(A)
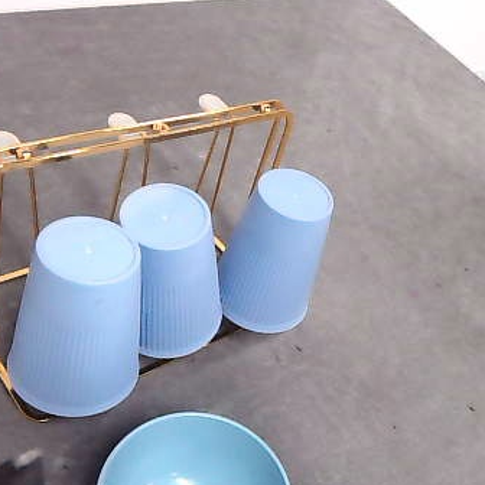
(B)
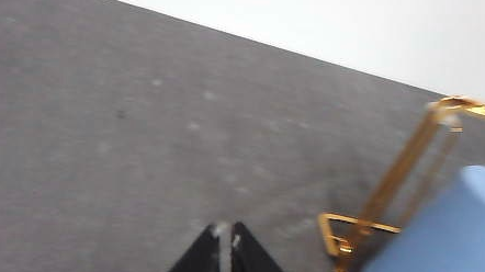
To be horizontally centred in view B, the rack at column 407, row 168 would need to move left.
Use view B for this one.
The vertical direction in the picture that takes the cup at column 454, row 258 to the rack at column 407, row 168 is up.
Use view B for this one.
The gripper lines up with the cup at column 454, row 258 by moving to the right.
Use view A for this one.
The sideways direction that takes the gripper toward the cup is left.
